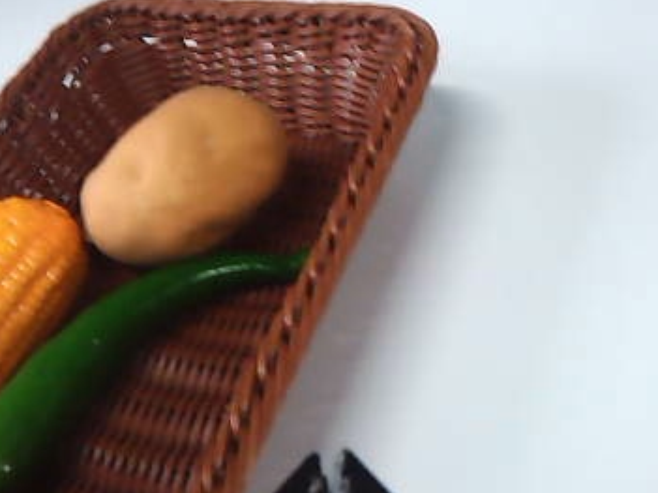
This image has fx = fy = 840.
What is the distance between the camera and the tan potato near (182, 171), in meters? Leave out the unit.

0.327

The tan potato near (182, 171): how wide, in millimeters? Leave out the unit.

59

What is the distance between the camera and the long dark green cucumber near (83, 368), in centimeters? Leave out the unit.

31.6

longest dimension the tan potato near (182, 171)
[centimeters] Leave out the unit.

8.8

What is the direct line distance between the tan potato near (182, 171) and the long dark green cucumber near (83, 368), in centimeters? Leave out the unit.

8.4

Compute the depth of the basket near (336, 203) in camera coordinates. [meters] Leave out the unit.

0.310

